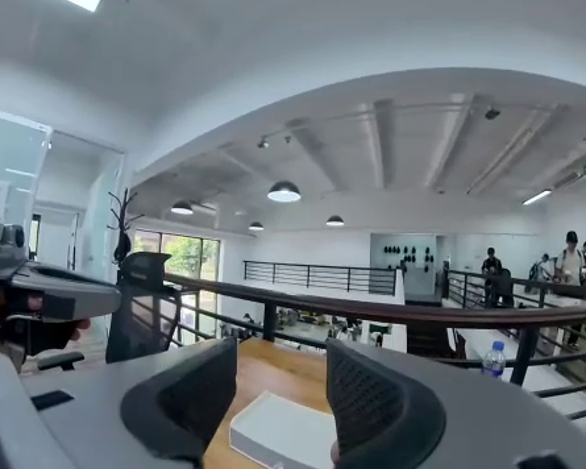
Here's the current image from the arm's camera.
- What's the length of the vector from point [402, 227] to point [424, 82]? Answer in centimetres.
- 518.5 centimetres.
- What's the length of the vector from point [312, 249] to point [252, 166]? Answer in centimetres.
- 338.3 centimetres.
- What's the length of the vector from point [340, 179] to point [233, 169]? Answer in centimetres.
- 298.2 centimetres.
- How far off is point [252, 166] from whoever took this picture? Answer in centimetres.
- 470.8 centimetres.
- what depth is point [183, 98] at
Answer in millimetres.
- 1860 millimetres.
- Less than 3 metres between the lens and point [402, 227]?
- No.
